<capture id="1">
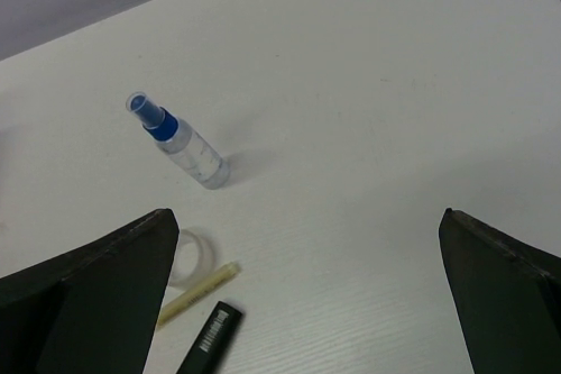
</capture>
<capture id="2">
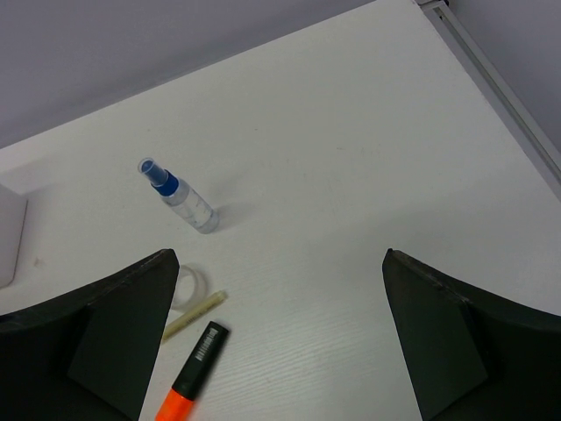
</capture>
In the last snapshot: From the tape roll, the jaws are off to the right as seen in the photo.
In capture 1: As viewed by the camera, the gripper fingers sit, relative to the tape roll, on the right.
